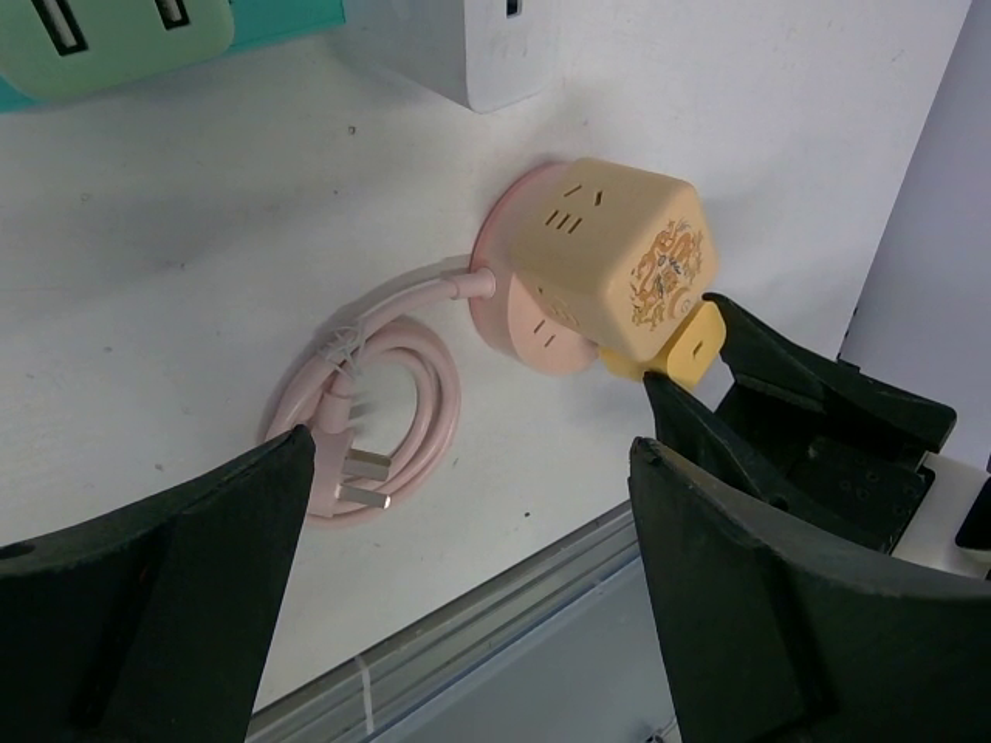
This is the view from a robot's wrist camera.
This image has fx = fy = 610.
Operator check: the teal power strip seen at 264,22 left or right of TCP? left
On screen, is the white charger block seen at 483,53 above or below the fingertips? above
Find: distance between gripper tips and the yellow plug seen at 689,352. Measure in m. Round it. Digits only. 0.15
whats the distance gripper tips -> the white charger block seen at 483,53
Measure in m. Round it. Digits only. 0.10
